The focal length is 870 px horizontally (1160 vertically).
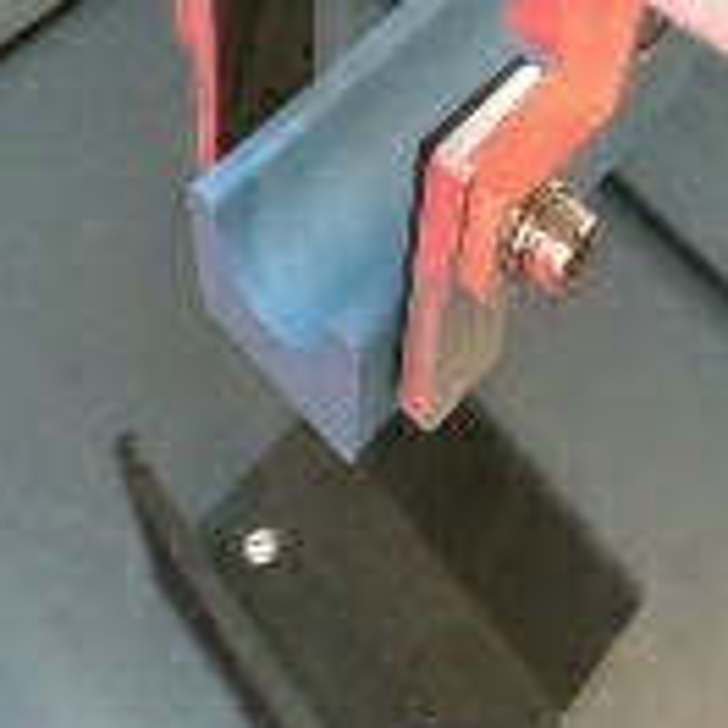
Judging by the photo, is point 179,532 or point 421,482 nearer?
point 179,532

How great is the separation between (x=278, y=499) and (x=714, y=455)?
0.162 m

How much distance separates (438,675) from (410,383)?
0.165 meters

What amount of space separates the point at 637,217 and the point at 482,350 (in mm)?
260

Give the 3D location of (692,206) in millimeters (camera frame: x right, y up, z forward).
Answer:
(129, 46, 359)

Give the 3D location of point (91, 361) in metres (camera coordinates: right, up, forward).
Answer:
(-0.107, 0.001, 0.332)

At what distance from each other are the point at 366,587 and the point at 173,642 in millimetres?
68

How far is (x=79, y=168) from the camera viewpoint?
37.2 centimetres

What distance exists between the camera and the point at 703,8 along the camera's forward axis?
0.239ft

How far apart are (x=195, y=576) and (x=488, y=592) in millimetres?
105

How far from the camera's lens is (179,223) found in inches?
14.28

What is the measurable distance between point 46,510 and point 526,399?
0.598 ft

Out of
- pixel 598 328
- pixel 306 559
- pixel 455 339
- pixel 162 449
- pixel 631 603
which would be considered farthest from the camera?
pixel 598 328

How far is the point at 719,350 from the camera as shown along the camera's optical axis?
1.151ft

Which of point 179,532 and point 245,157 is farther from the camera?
point 179,532

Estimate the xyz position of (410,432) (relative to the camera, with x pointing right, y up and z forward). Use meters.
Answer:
(0.016, -0.018, 0.303)

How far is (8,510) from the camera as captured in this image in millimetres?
304

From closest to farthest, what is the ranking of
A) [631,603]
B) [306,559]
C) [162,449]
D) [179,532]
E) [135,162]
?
1. [179,532]
2. [631,603]
3. [306,559]
4. [162,449]
5. [135,162]

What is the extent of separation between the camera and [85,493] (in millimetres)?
309

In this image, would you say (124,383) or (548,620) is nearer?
(548,620)

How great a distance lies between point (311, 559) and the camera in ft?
0.972

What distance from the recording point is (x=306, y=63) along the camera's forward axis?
0.511 feet

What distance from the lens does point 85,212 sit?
36.3cm
